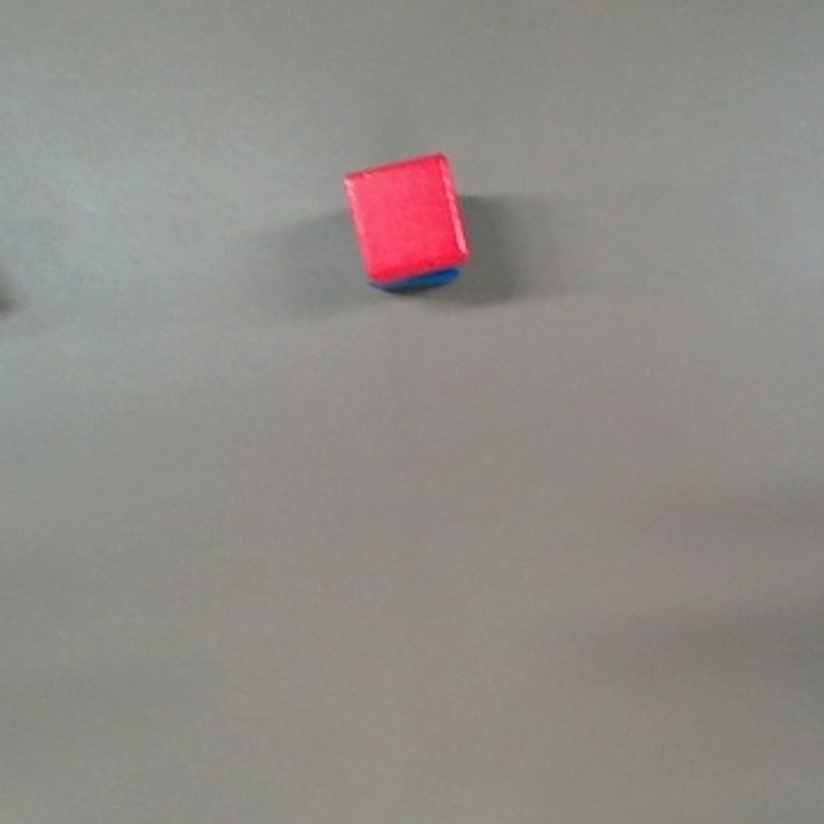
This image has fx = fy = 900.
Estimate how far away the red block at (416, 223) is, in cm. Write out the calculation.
Physical size ≈ 5.1 cm
Endpoints: (358, 238), (461, 213)
Size in the image = √((461 − 358)² + (238 − 213)²) = 106 px
Depth = focal length × physical size / size in the image = 900 × 5.1 / 106 = 43.3 cm
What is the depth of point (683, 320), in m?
0.532
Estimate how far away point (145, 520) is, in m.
0.553
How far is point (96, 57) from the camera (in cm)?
49.2
